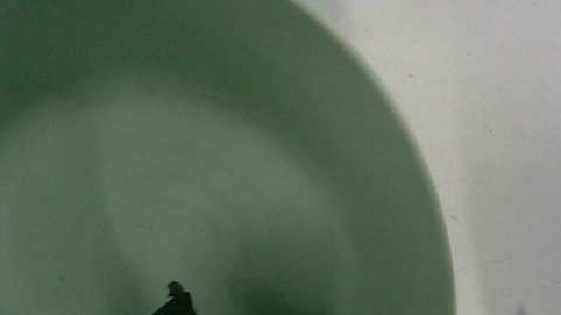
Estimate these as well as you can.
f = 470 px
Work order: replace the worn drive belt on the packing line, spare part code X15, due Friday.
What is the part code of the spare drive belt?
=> X15
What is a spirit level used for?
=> A spirit level is used to check whether a surface is perfectly horizontal or vertical.
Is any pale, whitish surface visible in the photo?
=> Yes, there is.
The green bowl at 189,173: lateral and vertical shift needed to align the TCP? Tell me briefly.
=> You'd go 4.5 cm left and 2.1 cm up.
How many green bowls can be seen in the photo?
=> There is one green bowl.
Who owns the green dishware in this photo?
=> The photo can't show who owns it, so I can't tell.
